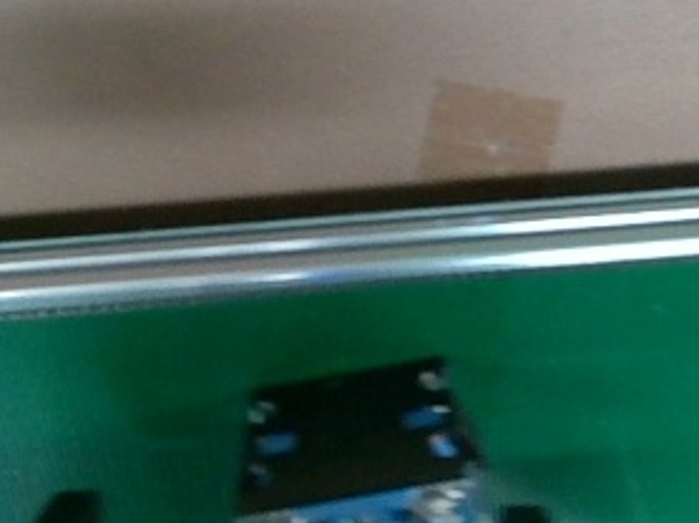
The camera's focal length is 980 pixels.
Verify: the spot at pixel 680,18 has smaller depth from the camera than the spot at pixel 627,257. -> No.
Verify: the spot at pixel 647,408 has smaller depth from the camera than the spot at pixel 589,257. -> No.
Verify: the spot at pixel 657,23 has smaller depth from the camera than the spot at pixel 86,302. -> No.
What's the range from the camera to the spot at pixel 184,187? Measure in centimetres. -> Roughly 21.9 cm.
